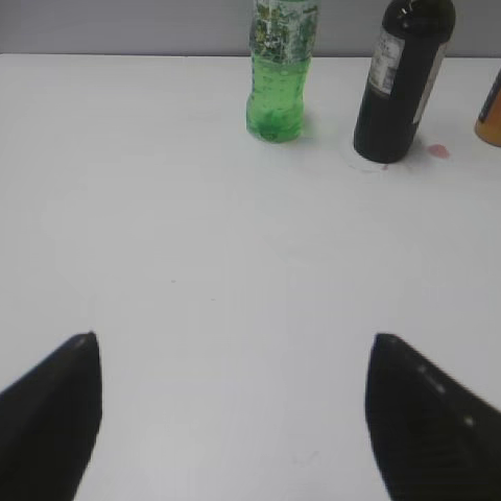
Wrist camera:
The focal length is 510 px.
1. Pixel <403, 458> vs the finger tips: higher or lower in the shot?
lower
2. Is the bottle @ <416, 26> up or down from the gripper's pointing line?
up
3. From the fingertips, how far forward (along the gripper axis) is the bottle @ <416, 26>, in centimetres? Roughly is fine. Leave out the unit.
37
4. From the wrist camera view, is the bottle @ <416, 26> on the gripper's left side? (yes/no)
no
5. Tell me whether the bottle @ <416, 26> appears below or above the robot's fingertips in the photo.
above
